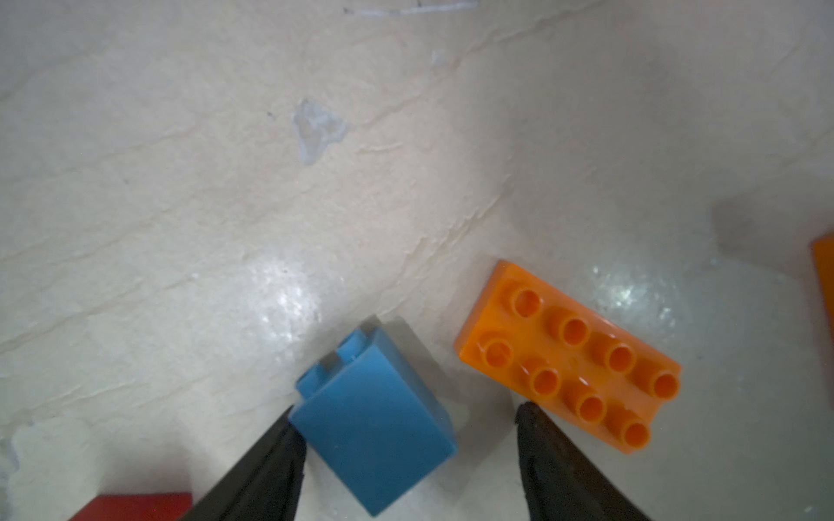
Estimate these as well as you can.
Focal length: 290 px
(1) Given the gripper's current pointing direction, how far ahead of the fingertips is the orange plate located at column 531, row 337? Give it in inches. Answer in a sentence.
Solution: In the pointing direction, the distance still to close between the jaws and the orange plate located at column 531, row 337 is 0.3 in.
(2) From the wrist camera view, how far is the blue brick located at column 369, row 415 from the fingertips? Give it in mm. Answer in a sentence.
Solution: Measured from the fingertips, the blue brick located at column 369, row 415 is 21 mm away.
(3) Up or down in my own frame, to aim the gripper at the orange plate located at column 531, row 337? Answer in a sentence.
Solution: For pointing at the orange plate located at column 531, row 337, the required vertical shift in the tool frame is up.
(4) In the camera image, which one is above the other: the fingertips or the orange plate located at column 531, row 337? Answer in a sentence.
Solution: In the camera image, the orange plate located at column 531, row 337 is above the fingertips.
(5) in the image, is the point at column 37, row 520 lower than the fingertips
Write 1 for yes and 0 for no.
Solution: 1.
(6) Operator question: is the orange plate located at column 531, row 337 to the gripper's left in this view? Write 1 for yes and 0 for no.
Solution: 0
